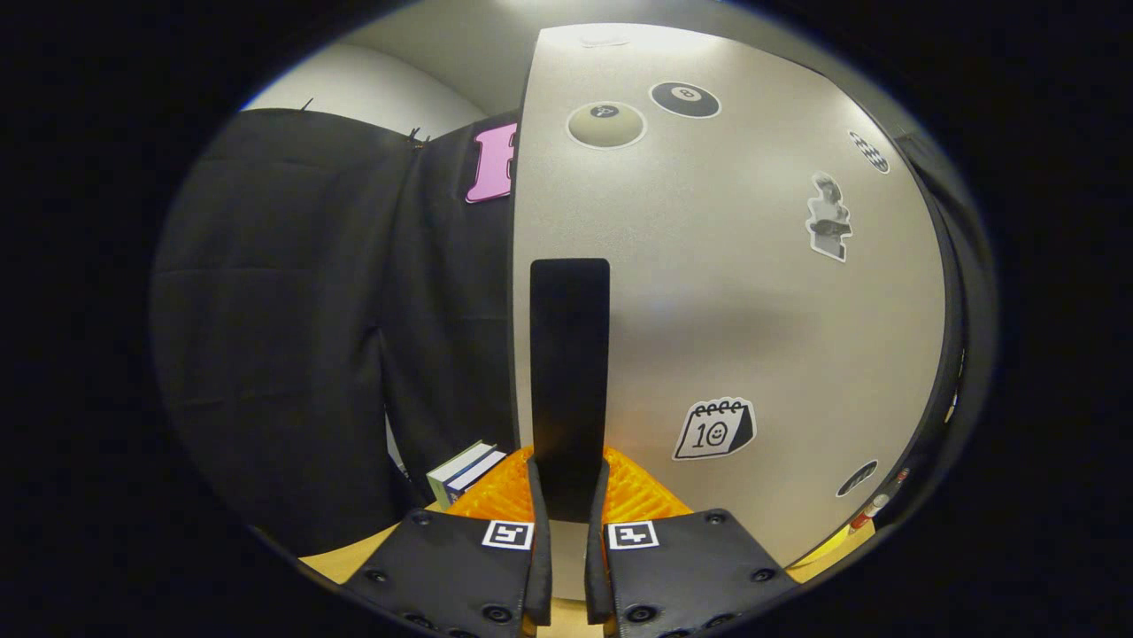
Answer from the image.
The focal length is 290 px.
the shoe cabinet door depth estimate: 13.8 cm.
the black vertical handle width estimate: 3.1 cm.
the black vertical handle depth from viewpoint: 11.4 cm.
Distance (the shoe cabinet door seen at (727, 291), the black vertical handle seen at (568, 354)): 9.3 cm.
